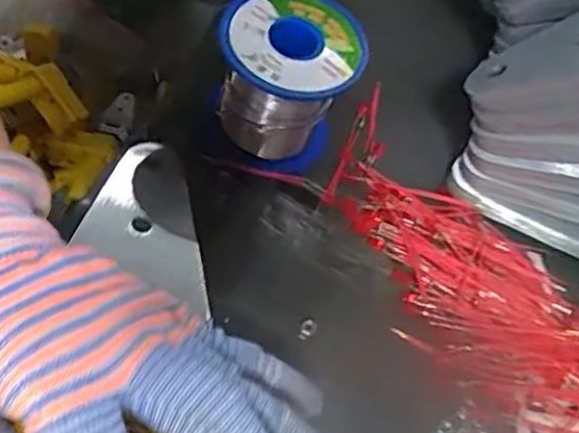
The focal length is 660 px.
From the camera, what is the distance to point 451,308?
31.4cm

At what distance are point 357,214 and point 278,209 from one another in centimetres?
4.0

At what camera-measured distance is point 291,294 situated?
0.986 ft

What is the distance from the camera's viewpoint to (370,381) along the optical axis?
29.1 cm

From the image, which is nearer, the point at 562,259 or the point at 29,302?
the point at 29,302

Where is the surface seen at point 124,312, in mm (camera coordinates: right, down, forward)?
(-49, 29, 191)

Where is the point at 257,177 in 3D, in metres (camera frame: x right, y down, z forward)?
(-0.017, -0.019, 0.331)

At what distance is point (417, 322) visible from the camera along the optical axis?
310 millimetres

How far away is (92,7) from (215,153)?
1.250m

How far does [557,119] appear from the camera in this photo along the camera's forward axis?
29.5 centimetres

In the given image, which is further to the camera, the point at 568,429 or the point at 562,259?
the point at 562,259

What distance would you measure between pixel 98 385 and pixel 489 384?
0.187 meters

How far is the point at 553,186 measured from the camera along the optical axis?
1.062 ft

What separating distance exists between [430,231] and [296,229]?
0.217 ft

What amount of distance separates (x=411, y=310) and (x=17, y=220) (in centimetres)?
18.2

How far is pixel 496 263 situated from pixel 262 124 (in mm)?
128

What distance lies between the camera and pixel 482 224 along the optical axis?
1.135 ft

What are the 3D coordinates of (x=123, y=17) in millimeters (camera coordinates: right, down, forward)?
(-371, -443, 1450)

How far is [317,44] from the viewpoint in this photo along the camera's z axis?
30.4 centimetres

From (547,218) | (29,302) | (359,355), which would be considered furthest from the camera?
(547,218)

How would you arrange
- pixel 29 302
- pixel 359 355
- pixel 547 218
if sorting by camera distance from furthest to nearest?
pixel 547 218, pixel 359 355, pixel 29 302

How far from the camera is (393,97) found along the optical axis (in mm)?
438

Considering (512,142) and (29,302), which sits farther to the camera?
(512,142)
